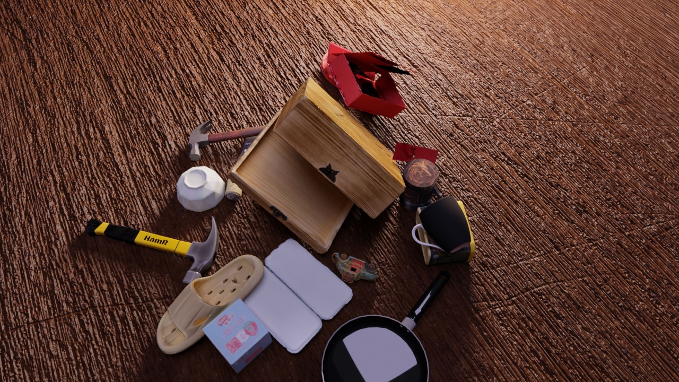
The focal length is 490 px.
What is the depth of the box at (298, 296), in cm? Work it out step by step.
Edge pixels: (266, 257), (330, 319)
Actual span: about 19.0 cm
Span in pixels = sqrt((330 - 266)^2 + (319 - 257)^2) = 89 px
Depth = focal length * actual span / span in pixels = 490 * 19.0 / 89 = 104.6 cm
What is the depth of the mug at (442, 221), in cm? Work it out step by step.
Edge pixels: (434, 202), (460, 248)
Actual span: about 11.2 cm
Span in pixels = sqrt((460 - 434)^2 + (248 - 202)^2) = 53 px
Depth = focal length * actual span / span in pixels = 490 * 11.2 / 53 = 103.5 cm
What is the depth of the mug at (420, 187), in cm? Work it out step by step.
Edge pixels: (415, 159), (415, 210)
Actual span: about 11.9 cm
Span in pixels = 210 - 159 = 51 px
Depth = focal length * actual span / span in pixels = 490 * 11.9 / 51 = 114.3 cm
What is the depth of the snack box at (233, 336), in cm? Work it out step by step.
Edge pixels: (220, 313), (257, 356)
Actual span: about 11.2 cm
Span in pixels = sqrt((257 - 220)^2 + (356 - 313)^2) = 57 px
Depth = focal length * actual span / span in pixels = 490 * 11.2 / 57 = 96.3 cm
